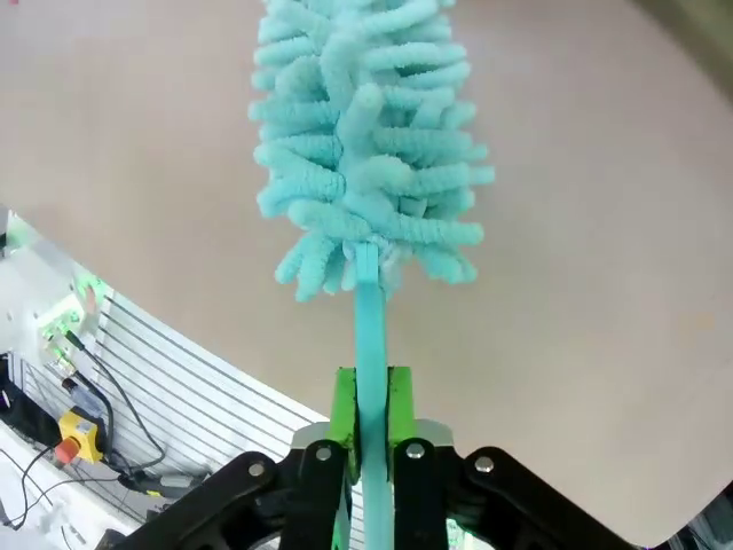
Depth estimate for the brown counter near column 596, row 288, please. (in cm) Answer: 29.5 cm
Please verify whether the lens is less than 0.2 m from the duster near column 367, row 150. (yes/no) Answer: yes
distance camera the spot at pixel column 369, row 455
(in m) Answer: 0.120 m
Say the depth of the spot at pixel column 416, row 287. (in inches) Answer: 12.3 in
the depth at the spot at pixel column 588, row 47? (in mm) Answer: 233 mm
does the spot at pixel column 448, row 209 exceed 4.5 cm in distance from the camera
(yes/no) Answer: yes
